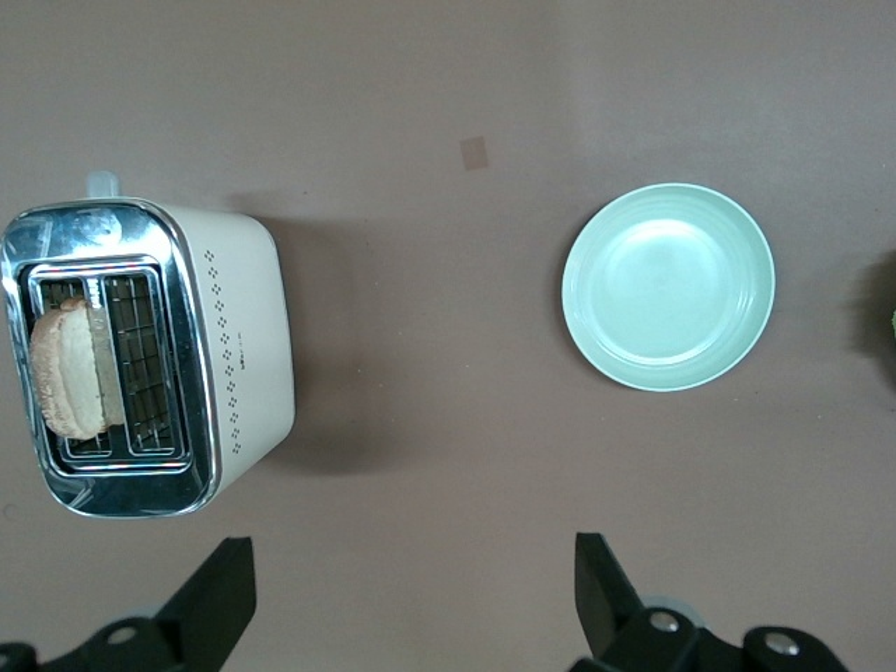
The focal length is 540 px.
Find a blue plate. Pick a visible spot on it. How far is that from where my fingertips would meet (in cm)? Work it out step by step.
Where the fingertips would meet: pixel (418, 547), depth ≈ 16.4 cm
Blue plate: pixel (669, 269), depth ≈ 53.1 cm
Ahead = object depth - fingertip depth = 53.1 - 16.4 = 36.7 cm
Right of the fingertips ≈ 22.4 cm
Down from the fingertips ≈ -13.3 cm
Distance = √(ahead² + right² + down²) = √(36.7² + 22.4² + (-13.3)²) = 45.0 cm
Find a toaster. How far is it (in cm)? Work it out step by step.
Position in the image: (185, 280)
Edge pixels: (130, 198), (175, 513)
Apparent size = √((175 - 130)² + (513 - 198)²) = 318 px
Real size ≈ 24.1 cm
Depth = focal length × real size / apparent size = 540 × 24.1 / 318 = 40.9 cm
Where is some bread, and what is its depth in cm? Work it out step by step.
Position in the image: (73, 360)
Edge pixels: (62, 303), (86, 439)
Apparent size = √((86 - 62)² + (439 - 303)²) = 138 px
Real size ≈ 10.0 cm
Depth = focal length × real size / apparent size = 540 × 10.0 / 138 = 39.1 cm
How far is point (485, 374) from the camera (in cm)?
56.9
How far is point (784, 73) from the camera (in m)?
0.500
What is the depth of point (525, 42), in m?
0.514
